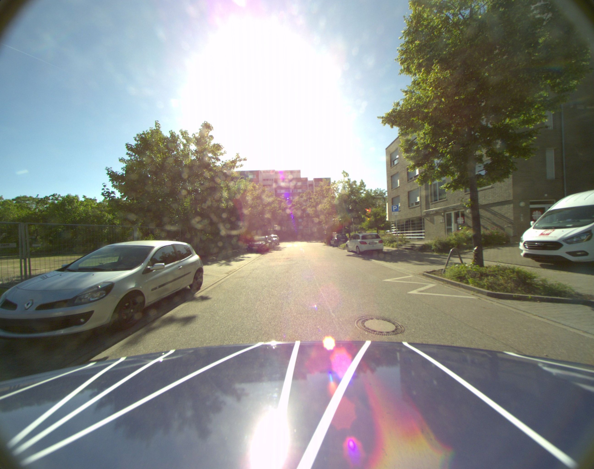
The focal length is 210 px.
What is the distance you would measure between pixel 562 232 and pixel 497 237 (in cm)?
589

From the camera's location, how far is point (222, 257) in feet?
50.0

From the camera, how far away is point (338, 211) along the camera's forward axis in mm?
19576

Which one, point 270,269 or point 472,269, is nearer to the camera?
point 472,269

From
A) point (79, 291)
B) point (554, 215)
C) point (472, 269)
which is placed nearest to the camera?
point (79, 291)

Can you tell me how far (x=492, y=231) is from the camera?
1204 cm

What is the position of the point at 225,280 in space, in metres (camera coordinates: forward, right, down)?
(8.19, -2.85, 1.70)

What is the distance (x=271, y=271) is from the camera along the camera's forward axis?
376 inches

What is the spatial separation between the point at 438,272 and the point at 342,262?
16.3 feet

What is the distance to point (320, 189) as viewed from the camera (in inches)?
1379

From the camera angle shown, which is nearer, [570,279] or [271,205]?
[570,279]

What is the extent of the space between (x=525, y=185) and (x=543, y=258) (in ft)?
25.3

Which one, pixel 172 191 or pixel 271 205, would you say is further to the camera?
pixel 271 205

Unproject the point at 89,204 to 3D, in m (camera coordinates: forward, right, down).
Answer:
(36.05, -36.16, -5.57)

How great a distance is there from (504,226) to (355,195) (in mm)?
10135

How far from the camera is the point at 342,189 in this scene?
19.2 metres

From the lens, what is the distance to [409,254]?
13.5 meters

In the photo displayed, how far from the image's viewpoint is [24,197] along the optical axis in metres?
66.2

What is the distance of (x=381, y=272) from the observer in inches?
340

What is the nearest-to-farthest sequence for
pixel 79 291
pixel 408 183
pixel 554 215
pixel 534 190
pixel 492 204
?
pixel 79 291 → pixel 554 215 → pixel 534 190 → pixel 492 204 → pixel 408 183

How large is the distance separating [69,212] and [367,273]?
41.9 meters

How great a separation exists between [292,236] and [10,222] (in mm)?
54342

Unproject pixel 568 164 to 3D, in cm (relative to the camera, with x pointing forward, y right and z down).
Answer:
(1195, 1548, -416)
